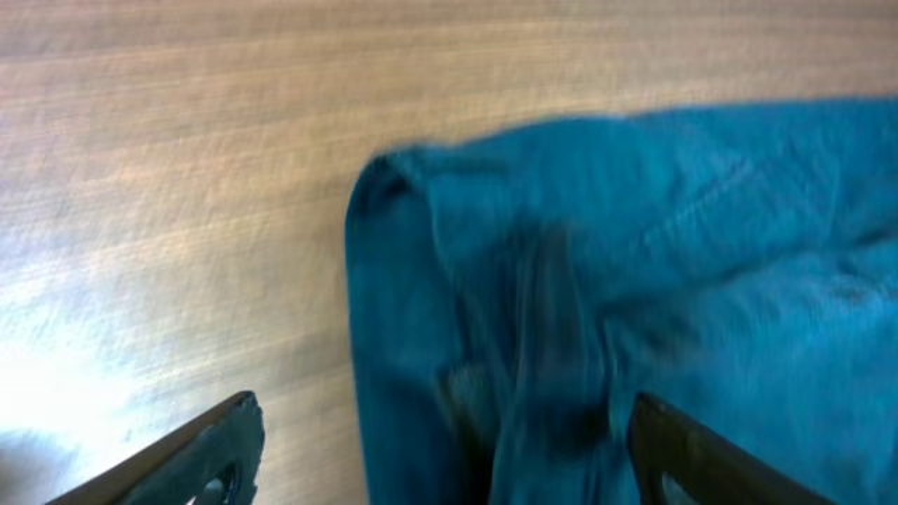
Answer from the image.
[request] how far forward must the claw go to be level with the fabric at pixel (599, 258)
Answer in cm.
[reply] Roughly 11 cm
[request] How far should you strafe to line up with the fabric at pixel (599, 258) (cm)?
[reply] 7 cm right
